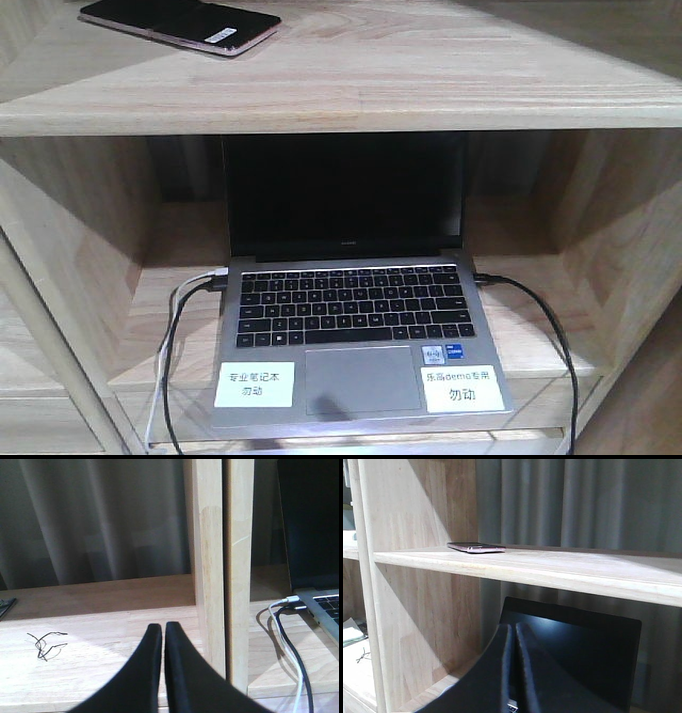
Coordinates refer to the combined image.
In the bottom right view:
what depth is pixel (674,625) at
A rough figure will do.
56 centimeters
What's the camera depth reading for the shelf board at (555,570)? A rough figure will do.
30 centimeters
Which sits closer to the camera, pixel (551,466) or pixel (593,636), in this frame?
pixel (593,636)
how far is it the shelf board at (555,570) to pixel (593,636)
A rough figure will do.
28 centimeters
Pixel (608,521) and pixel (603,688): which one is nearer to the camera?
pixel (603,688)
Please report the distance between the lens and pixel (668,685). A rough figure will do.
57 centimeters
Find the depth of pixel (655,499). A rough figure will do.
57 centimeters
